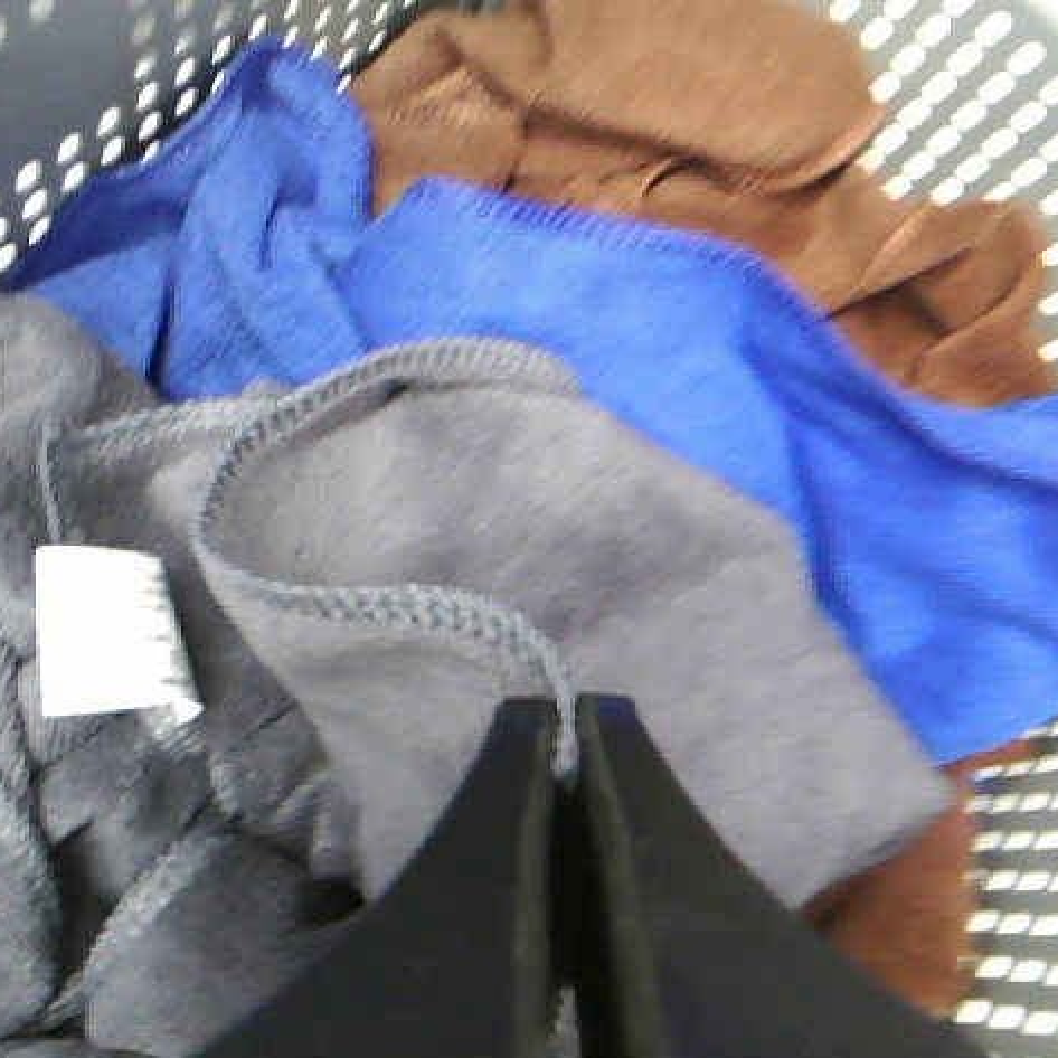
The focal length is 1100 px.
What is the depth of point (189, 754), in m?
0.212
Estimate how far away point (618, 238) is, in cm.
27.0
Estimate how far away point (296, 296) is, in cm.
24.3
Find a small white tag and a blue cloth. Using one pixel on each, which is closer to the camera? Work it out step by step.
Small white tag: at (108, 631), depth ≈ 18.0 cm
Blue cloth: at (998, 549), depth ≈ 25.7 cm
Comparison: 18.0 < 25.7
Closer: small white tag
